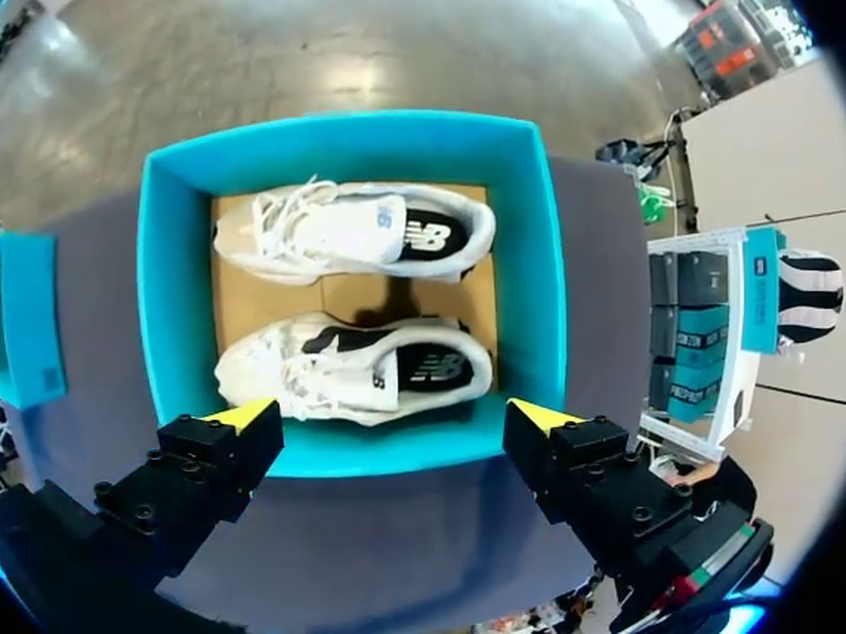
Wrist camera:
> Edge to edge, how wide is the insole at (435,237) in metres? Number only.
0.056
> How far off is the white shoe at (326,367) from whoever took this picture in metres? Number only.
0.262
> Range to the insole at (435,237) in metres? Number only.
0.263
